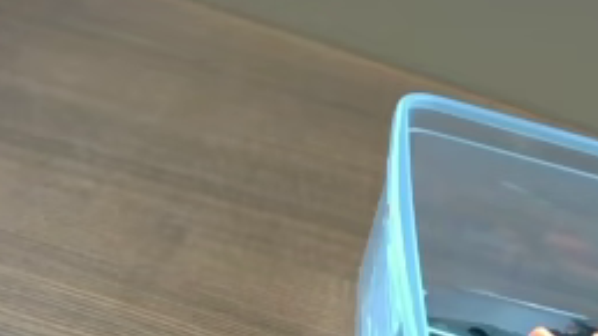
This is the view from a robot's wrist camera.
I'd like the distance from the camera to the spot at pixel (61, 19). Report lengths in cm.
54 centimeters
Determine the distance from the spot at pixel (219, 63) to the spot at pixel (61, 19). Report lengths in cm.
11 centimeters
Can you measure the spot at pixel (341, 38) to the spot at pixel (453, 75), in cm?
10 centimeters
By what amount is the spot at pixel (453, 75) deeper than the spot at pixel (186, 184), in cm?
21 centimeters
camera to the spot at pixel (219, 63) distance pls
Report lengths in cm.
54 centimeters
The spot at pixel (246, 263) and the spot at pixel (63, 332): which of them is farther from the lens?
The spot at pixel (246, 263)
